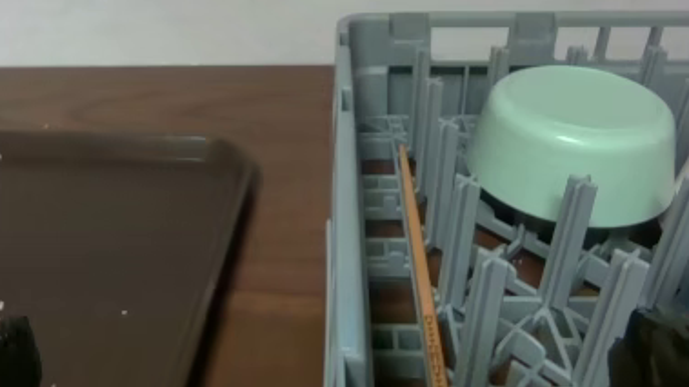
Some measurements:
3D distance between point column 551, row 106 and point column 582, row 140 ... 31 mm
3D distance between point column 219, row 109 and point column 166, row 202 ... 147 mm
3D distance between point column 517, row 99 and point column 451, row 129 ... 47 mm
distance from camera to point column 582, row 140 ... 300 mm
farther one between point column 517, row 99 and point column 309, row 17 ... point column 309, row 17
